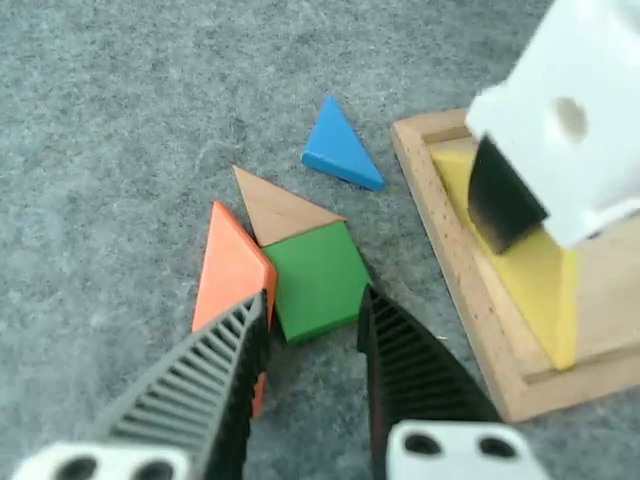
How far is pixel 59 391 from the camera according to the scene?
0.144m

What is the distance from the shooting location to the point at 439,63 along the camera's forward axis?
0.198 meters

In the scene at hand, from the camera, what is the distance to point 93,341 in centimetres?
14.9

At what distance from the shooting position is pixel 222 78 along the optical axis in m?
0.187

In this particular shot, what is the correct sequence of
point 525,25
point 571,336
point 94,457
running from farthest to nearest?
point 525,25 > point 571,336 > point 94,457

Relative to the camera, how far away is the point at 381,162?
0.173 meters

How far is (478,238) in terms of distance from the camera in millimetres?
157

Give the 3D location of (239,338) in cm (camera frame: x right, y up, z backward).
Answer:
(-1.7, -2.4, -10.8)

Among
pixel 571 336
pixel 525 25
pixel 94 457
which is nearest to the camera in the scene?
pixel 94 457

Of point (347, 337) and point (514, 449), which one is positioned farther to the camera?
point (347, 337)

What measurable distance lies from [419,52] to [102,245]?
0.152 metres

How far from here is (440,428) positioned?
0.265ft

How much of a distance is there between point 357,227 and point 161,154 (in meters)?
0.079

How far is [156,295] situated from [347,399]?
0.072 metres

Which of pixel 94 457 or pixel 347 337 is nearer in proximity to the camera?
pixel 94 457

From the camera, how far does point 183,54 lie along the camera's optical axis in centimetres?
18.9

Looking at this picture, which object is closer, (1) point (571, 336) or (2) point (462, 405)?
(2) point (462, 405)

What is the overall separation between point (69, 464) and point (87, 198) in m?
0.114

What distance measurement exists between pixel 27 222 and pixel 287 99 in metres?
0.104

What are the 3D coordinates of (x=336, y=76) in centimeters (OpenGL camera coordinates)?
(1.1, 6.6, -18.7)

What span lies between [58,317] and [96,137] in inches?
2.70

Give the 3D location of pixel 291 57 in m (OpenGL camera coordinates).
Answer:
(-0.008, 0.074, -0.189)

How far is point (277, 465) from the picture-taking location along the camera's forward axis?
0.142 meters
